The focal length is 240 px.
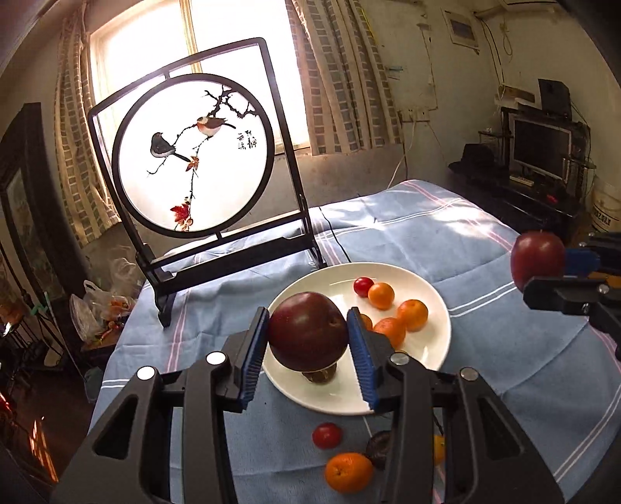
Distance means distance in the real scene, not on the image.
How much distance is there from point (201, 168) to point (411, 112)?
1132 mm

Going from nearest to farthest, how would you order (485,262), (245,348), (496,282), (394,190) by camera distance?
1. (245,348)
2. (496,282)
3. (485,262)
4. (394,190)

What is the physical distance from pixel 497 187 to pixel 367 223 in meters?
0.839

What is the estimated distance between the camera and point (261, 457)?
0.186 m

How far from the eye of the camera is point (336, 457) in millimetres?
162

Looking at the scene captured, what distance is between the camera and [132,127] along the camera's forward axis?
282 millimetres

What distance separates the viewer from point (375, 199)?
67.0 centimetres

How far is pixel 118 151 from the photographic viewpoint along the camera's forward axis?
0.937ft

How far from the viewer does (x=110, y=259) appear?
35.37 inches

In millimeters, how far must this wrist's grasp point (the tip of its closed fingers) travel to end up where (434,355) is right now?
200

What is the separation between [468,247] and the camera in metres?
0.403

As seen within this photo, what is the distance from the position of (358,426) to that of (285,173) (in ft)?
3.479

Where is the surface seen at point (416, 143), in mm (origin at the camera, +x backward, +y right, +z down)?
(-1071, 581, -592)

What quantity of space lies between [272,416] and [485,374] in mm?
263

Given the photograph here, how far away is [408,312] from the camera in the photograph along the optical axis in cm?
28.1

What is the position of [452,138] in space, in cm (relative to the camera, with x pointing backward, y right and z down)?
(-107.9, 84.5, -67.7)

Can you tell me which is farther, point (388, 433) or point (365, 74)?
point (365, 74)

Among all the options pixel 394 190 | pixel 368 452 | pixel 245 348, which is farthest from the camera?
pixel 394 190

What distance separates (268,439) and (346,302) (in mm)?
232

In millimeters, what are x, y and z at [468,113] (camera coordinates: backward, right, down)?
(-996, 970, -850)

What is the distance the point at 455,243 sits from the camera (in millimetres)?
424

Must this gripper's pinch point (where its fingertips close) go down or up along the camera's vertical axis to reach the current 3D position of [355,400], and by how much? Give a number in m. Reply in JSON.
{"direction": "down", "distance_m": 0.128}

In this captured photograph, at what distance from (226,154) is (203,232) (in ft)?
0.486

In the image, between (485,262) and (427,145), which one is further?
(427,145)

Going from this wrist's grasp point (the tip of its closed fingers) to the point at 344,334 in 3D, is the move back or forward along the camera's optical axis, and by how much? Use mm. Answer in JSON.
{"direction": "back", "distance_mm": 22}

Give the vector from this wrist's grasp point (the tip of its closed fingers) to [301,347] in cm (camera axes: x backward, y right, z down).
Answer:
(3.0, -0.2, 0.7)
